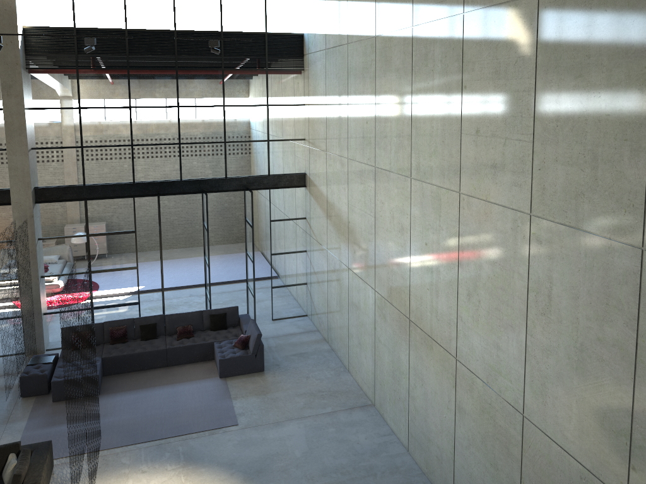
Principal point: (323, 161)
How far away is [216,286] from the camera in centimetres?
1708

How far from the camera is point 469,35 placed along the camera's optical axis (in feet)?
22.5

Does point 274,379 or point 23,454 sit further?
point 274,379

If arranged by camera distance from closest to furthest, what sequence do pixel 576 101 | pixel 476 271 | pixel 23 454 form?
pixel 576 101, pixel 476 271, pixel 23 454

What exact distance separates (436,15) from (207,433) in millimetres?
7906

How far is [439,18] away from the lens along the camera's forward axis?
7517 millimetres

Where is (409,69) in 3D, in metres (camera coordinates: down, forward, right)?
(-1.40, 8.44, 1.31)

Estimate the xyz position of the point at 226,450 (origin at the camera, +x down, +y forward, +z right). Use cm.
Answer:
(480, 917, -160)

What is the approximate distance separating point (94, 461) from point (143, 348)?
363 centimetres

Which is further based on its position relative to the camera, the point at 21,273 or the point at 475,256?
the point at 21,273

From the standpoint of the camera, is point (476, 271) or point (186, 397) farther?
point (186, 397)

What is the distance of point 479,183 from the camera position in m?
6.79

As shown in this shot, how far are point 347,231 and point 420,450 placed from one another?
427cm

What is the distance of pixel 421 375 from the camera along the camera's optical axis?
8.50 metres

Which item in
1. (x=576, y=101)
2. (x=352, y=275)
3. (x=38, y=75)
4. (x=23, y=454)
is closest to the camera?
(x=576, y=101)

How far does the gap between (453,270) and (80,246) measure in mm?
9139

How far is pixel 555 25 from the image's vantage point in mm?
5414

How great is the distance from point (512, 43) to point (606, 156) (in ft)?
5.78

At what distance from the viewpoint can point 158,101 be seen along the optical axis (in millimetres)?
13007

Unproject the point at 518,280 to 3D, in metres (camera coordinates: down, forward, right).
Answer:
(1.33, 6.14, 2.17)

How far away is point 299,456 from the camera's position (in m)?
9.01

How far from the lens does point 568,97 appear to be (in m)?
5.29

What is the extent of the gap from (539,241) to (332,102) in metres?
6.88
